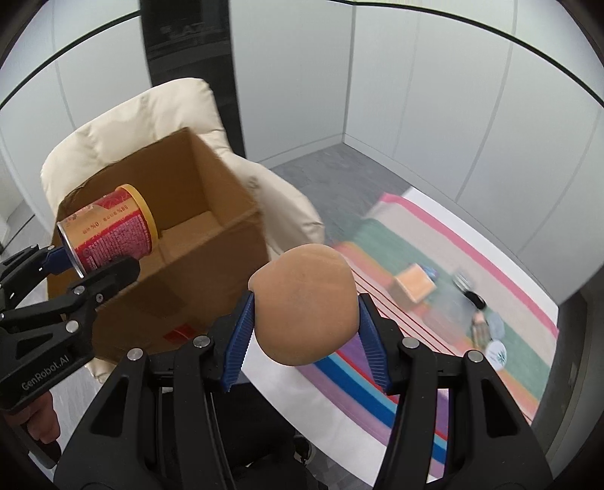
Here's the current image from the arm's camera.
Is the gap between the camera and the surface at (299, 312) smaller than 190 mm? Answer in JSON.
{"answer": true}
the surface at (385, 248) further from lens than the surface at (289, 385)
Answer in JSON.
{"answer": true}
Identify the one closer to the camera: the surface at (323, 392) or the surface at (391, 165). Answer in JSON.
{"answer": "surface at (323, 392)"}
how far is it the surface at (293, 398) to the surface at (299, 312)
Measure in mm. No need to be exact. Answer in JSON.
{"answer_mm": 228}
